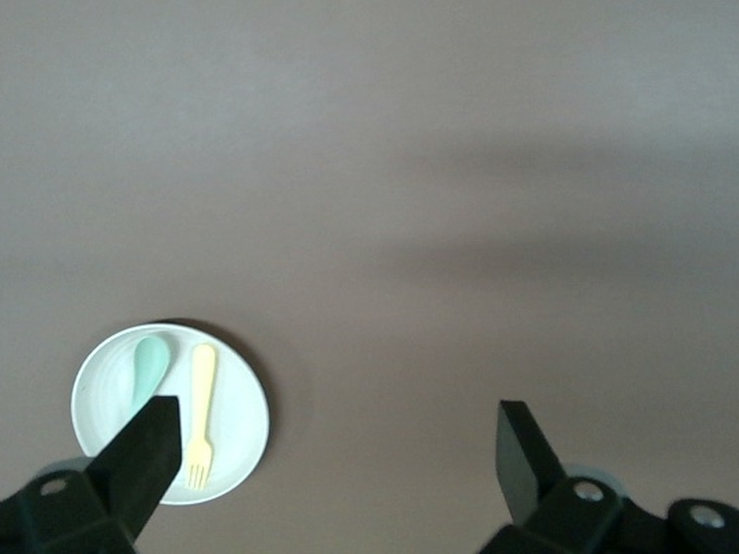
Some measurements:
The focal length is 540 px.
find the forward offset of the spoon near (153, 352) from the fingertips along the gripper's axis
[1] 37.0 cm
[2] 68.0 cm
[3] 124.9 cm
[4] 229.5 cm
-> 1
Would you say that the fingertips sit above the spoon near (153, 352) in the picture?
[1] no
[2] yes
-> 1
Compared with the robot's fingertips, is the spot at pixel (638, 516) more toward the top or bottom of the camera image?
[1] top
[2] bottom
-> 2
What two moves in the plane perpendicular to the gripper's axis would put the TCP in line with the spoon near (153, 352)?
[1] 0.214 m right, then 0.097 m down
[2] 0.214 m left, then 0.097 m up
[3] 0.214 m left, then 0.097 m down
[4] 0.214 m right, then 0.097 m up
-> 3
